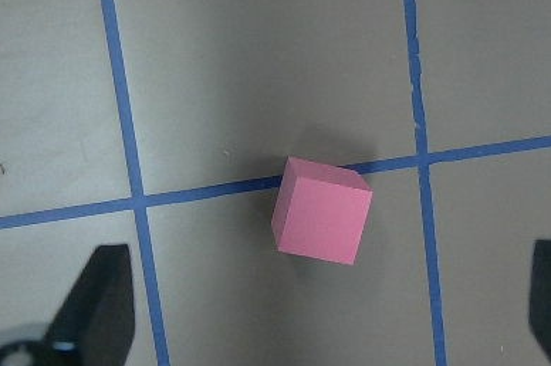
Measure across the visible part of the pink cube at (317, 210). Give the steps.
Physical size ≈ 6.7 cm
Edges: (278, 201), (363, 222)
Apparent size = √((363 - 278)² + (222 - 201)²) = 88 px
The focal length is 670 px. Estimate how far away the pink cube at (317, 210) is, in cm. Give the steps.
Distance from the camera = focal length × physical size / apparent size = 670 × 6.7 / 88 = 51.0 cm
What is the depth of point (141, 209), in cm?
53.6
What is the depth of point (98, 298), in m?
0.119
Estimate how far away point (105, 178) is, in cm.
52.9
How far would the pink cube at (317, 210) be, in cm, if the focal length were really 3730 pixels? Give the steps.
Distance from the camera = focal length × physical size / apparent size = 3730 × 6.7 / 88 = 284.0 cm
